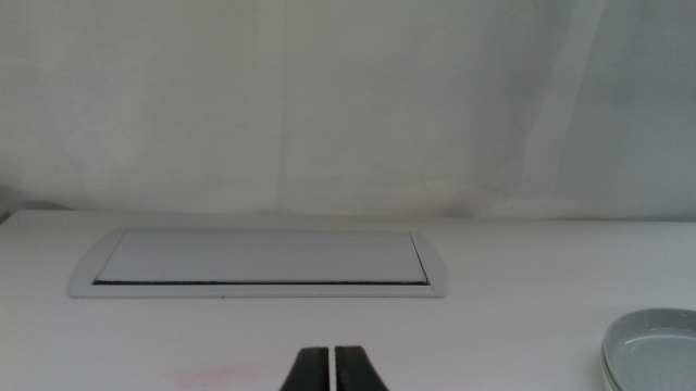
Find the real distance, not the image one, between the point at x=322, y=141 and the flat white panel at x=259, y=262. 15 centimetres
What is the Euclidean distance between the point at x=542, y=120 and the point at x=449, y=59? 13 centimetres
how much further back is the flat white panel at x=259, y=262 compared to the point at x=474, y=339 8 centimetres
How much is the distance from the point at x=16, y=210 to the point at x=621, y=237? 70 centimetres
